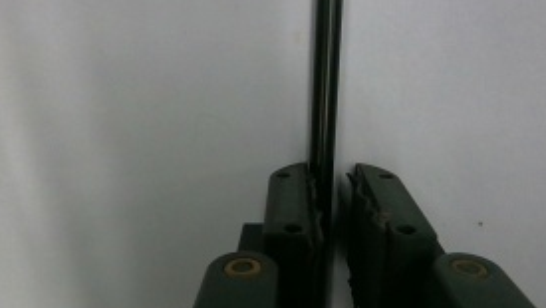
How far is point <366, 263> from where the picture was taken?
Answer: 7.9 cm
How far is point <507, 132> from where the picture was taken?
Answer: 9.7 cm
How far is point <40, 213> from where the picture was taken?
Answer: 11.8 cm
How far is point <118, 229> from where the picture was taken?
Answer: 11.6 cm
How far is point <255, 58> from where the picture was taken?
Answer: 10.3 cm
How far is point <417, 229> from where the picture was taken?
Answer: 6.9 cm
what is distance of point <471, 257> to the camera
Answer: 6.8 cm
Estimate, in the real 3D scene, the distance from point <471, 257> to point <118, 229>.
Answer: 8.8 cm
